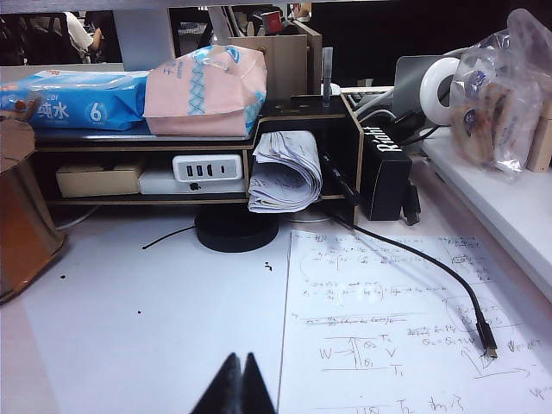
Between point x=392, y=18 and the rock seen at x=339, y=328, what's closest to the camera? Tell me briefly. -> I don't see the rock anywhere in the frame.
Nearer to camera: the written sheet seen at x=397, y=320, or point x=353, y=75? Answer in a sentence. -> The written sheet seen at x=397, y=320 and point x=353, y=75 differ in depth, and the closer of them is the written sheet seen at x=397, y=320.
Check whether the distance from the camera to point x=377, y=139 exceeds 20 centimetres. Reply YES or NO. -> YES
